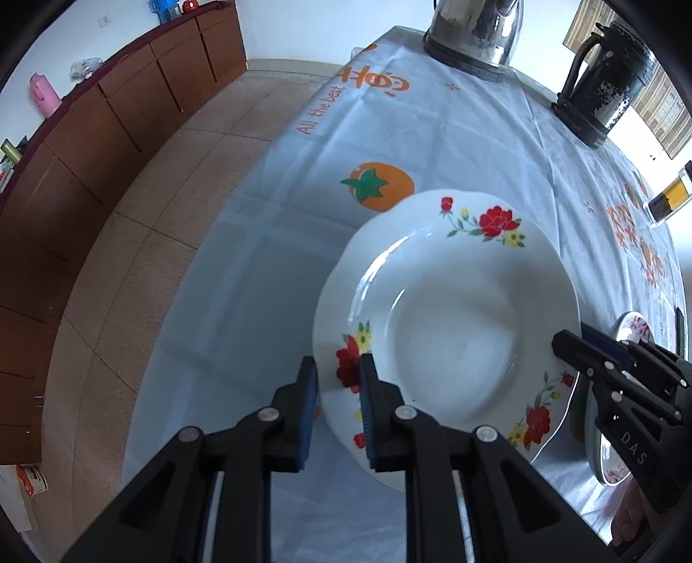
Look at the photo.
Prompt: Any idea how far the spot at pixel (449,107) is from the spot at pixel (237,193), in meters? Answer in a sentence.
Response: I get 0.264 meters.

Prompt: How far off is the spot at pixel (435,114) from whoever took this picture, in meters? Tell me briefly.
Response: 0.231 meters, roughly.

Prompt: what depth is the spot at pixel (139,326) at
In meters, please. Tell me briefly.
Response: Close to 0.955 meters.

